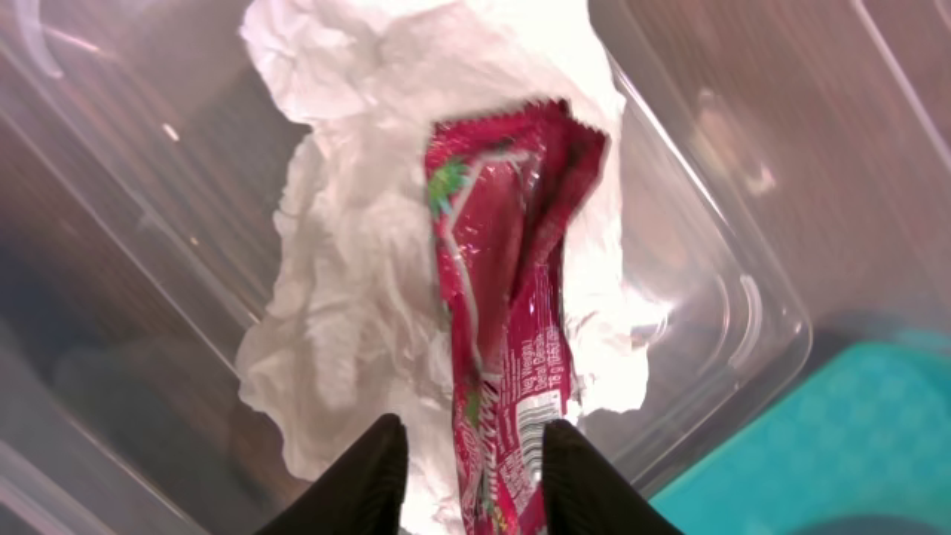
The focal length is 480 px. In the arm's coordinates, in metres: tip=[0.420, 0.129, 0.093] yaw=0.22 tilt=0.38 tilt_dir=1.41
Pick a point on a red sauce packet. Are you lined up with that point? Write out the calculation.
Red sauce packet: at (513, 162)
Where the gripper would land: (453, 378)
Offset right in the image ≈ 0.015 m
Offset up in the image ≈ 0.058 m
Image right, in the arm's axes = (cos(yaw), sin(yaw)) = (cos(0.22), sin(0.22)) = (0.976, 0.218)
Image up, in the arm's axes = (-sin(yaw), cos(yaw)) = (-0.218, 0.976)
Move = offset right × image right + offset up × image up = 0.015 × (0.976, 0.218) + 0.058 × (-0.218, 0.976) = (0.002, 0.060) m
Target = tip + move = (0.420, 0.129) + (0.002, 0.060) = (0.422, 0.189) m
Distance to move = √(0.002² + 0.060²) = 0.060 m
Lined up (within 0.02 m)? 0.060 ≥ 0.02, so no
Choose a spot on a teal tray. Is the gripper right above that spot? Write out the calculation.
Teal tray: at (840, 455)
Where the gripper would land: (453, 378)
Offset right in the image ≈ 0.184 m
Offset up in the image ≈ -0.063 m
Image right, in the arm's axes = (cos(yaw), sin(yaw)) = (cos(0.22), sin(0.22)) = (0.976, 0.218)
Image up, in the arm's axes = (-sin(yaw), cos(yaw)) = (-0.218, 0.976)
Move = offset right × image right + offset up × image up = 0.184 × (0.976, 0.218) + (-0.063) × (-0.218, 0.976) = (0.193, -0.021) m
Target = tip + move = (0.420, 0.129) + (0.193, -0.021) = (0.613, 0.108) m
Distance to move = √(0.193² + (-0.021)²) = 0.194 m
Lined up (within 0.02 m)? 0.194 ≥ 0.02, so no
